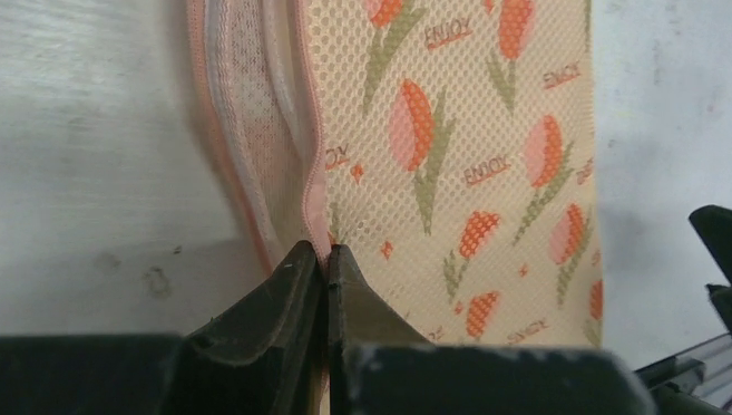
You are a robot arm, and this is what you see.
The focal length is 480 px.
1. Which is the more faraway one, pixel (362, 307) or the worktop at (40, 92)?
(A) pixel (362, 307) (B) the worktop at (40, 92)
(B) the worktop at (40, 92)
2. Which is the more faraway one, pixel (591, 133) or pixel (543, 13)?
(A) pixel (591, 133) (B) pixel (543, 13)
(A) pixel (591, 133)
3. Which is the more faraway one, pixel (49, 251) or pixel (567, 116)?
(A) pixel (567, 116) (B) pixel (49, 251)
(A) pixel (567, 116)
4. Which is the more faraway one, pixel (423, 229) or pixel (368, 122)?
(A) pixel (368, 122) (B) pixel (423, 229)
(B) pixel (423, 229)
